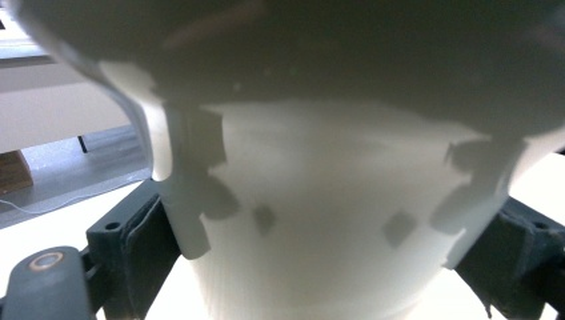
Find the depth of the point at [496, 275]. (in centimetres) Answer: 7.1 cm
Is the separation between the point at [59, 242] and the camera under 40 cm? Answer: yes
Can you tell how far the point at [112, 132] is from the camera? (in centimetres) Answer: 211.2 cm
I'm trying to tell which is farther from the camera, the point at [40, 244] or the point at [155, 227]. Answer: the point at [40, 244]
How far from the point at [12, 106] is the point at [59, 242]? (in centimetres) Answer: 122.4 cm
What's the z-distance of the point at [5, 190] from the camera? (in centimetres) Answer: 145.5 cm
Where along the depth axis is the point at [12, 106], counting from the camera? (in centimetres) Answer: 113.5 cm
What distance separates the point at [155, 227] from the point at [5, 190]? (in centimetres) Answer: 195.0 cm
